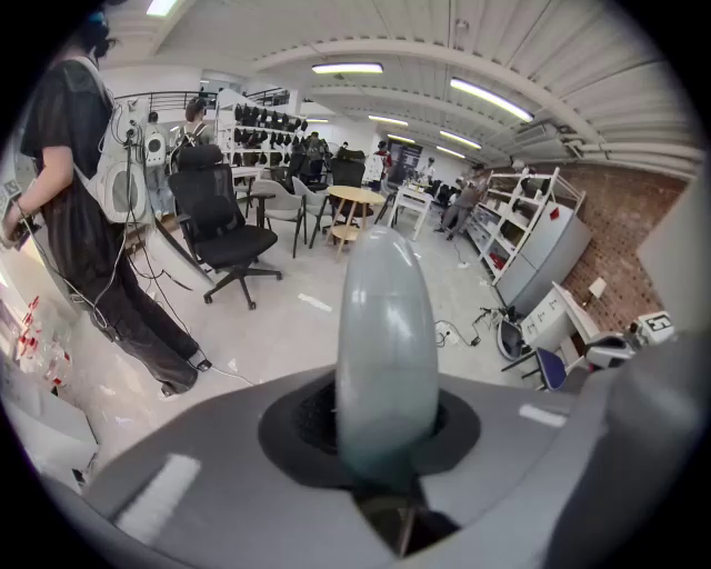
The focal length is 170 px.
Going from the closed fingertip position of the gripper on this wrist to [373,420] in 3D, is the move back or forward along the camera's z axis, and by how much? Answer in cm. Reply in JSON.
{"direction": "back", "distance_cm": 6.3}

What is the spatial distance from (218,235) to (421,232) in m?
3.296

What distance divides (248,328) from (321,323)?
509 mm

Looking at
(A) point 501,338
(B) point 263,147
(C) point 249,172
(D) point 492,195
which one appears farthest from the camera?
(D) point 492,195

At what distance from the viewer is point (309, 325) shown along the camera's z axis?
113.4 cm

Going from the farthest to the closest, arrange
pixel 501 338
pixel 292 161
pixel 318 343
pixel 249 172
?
pixel 292 161
pixel 249 172
pixel 501 338
pixel 318 343

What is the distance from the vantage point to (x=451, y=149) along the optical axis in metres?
4.835

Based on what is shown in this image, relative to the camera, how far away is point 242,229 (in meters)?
1.143

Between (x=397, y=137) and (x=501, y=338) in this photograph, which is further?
(x=397, y=137)

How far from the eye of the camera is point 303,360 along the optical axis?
93.2cm

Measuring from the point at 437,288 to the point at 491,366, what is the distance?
99.2 centimetres

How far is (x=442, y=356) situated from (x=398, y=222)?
2.849m

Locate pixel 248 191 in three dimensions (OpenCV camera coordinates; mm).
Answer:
(-1651, -1343, 2070)

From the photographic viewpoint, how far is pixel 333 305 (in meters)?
1.331

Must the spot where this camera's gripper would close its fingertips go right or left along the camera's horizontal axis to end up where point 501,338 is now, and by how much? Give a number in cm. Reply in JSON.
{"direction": "right", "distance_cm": 137.5}

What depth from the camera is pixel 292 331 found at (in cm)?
106.2

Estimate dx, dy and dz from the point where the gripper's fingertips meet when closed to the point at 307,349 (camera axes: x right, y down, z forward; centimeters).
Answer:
(-33.3, 38.0, 88.4)

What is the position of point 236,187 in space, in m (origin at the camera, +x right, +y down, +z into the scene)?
(-1.931, -1.485, 2.091)

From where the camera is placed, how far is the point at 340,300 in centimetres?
138.2

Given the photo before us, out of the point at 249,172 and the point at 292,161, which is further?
the point at 292,161

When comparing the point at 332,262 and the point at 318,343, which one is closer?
the point at 318,343

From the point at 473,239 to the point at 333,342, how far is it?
3974 millimetres

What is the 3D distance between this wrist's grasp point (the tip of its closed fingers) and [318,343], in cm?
103.5

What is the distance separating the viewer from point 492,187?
319.2 centimetres

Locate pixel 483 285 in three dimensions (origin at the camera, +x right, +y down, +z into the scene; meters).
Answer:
(1.889, 0.059, 2.189)

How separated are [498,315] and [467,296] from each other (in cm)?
44.6

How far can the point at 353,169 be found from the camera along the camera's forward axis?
201.9 centimetres
